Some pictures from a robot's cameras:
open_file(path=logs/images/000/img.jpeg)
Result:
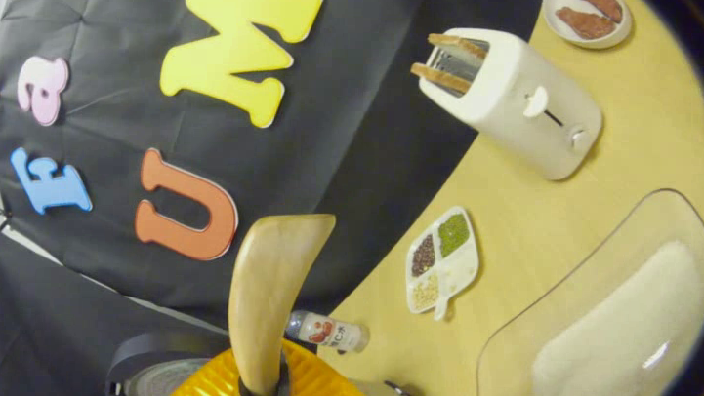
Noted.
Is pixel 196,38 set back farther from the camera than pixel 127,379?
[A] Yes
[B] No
[A]
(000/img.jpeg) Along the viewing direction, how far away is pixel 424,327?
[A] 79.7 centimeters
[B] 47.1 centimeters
[B]
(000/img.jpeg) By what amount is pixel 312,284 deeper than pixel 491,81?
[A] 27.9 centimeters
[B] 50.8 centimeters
[B]
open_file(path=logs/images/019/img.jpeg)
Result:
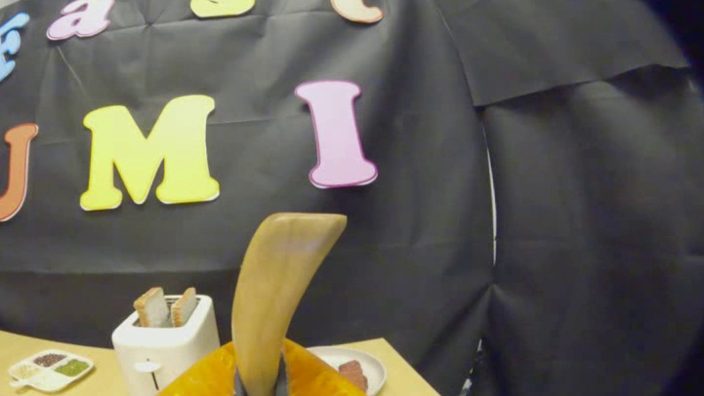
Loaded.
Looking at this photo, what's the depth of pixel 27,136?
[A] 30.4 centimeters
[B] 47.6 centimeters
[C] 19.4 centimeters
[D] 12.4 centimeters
[B]
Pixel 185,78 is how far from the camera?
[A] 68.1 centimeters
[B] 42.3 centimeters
[A]
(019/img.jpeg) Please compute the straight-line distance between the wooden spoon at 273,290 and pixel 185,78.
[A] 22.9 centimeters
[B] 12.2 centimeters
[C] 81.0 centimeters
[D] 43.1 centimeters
[C]
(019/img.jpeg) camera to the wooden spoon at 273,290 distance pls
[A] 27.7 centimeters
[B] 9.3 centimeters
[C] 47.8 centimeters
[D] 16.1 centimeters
[B]
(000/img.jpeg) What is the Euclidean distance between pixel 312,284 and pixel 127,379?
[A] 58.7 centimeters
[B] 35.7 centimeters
[A]
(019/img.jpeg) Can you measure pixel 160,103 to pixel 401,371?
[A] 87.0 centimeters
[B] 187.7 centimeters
[A]
